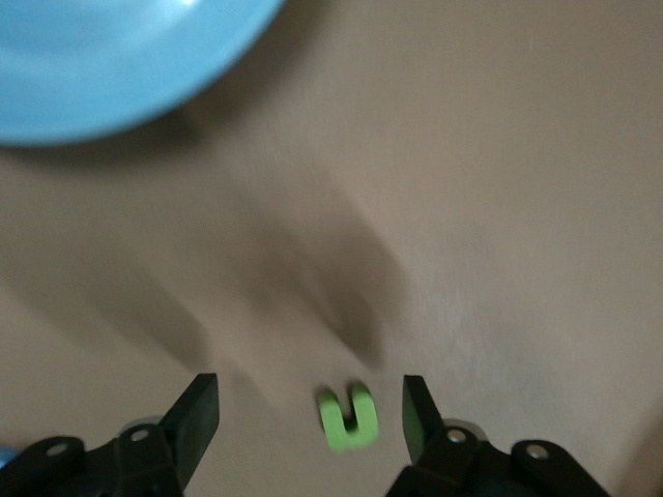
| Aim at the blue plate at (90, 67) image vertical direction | Up |
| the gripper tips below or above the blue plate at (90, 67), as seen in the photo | Below |
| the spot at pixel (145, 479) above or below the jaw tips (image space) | Below |
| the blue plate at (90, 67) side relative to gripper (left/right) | Left |
